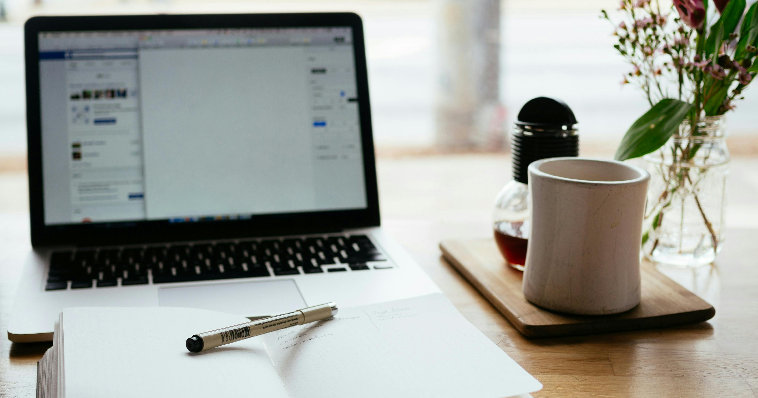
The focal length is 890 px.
The laptop near (202,167) is at a depth of 81.7 cm.
Between the pen and the glass vase, the one closer to the camera is the pen.
Looking at the laptop keyboard and the white ceramic mug near (585,235), what sits nearer the lens is the white ceramic mug.
Relative to the camera, the ribbed black lid sits at a depth of 72.2 cm.
The surface at (127,323) has a depth from the camera of 58.3 cm.
The surface at (502,318) lies at roughly 69.0 cm from the camera.
From the viewpoint of this photo, the surface at (518,328) is 66.5 cm away.
